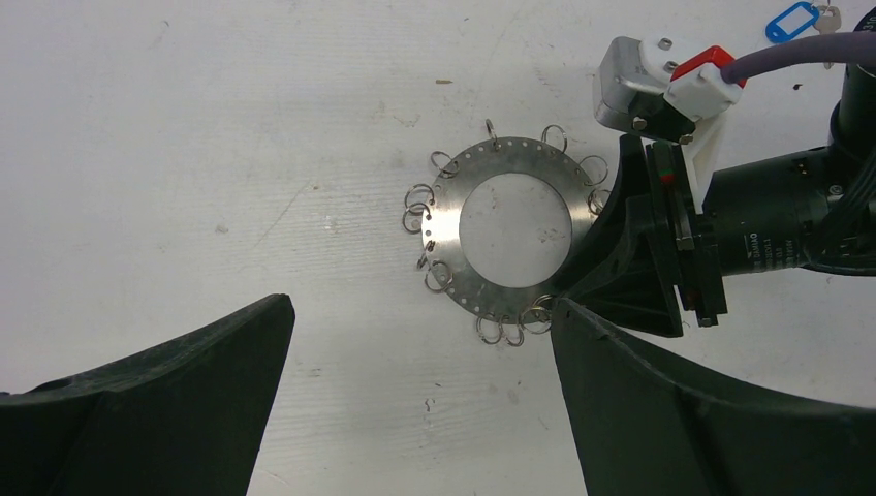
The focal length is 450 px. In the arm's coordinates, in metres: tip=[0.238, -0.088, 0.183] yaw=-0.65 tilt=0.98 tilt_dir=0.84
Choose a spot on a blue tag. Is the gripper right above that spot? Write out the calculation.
Blue tag: at (783, 28)
Where the gripper would land: (401, 297)
Gap right in the image ≈ 0.312 m
Gap up in the image ≈ 0.223 m
Image right, in the arm's axes = (cos(yaw), sin(yaw)) = (cos(-0.65), sin(-0.65)) = (0.796, -0.605)
Image up, in the arm's axes = (-sin(yaw), cos(yaw)) = (0.605, 0.796)
Move = gap right * image right + gap up * image up = 0.312 * (0.796, -0.605) + 0.223 * (0.605, 0.796) = (0.383, -0.011) m
New position = tip + move = (0.238, -0.088) + (0.383, -0.011) = (0.621, -0.099) m
Length of the move = sqrt(0.383^2 + (-0.011)^2) = 0.383 m
Lined up (within 0.02 m)? 0.383 >= 0.02, so no
